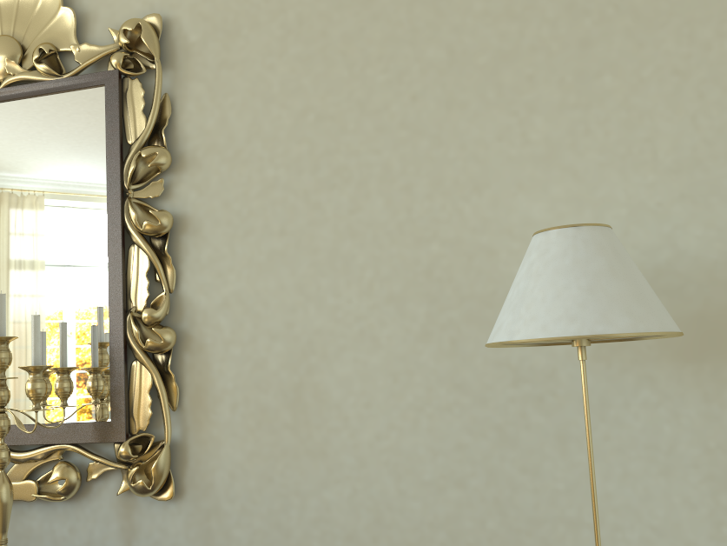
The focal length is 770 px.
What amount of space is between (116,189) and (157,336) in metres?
0.42

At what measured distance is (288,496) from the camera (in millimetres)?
1985

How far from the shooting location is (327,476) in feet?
6.46

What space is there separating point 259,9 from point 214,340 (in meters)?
0.93

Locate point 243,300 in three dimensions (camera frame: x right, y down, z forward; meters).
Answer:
(-0.33, 0.07, 2.08)

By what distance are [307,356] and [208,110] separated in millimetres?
749

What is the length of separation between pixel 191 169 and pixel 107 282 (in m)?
0.39

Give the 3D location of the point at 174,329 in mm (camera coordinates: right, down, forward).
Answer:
(-524, 157, 2110)

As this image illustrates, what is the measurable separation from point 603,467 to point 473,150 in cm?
83

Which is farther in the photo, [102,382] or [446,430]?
[102,382]

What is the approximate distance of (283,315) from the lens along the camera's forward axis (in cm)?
205

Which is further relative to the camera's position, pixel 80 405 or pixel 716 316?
pixel 80 405

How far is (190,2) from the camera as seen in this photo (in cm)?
222

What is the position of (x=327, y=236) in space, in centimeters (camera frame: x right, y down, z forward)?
(-10, -10, 204)

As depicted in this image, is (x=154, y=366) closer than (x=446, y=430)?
No

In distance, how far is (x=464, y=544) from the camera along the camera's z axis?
1.88 m

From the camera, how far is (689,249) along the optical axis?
1844 millimetres

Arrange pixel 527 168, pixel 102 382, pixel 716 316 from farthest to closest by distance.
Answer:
pixel 102 382 → pixel 527 168 → pixel 716 316

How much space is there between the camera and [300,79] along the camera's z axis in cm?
211

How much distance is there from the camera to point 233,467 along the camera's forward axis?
2028 millimetres

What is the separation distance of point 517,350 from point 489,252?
0.25 metres

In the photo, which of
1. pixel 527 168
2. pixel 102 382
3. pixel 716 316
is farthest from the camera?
pixel 102 382

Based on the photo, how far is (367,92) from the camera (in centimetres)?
207
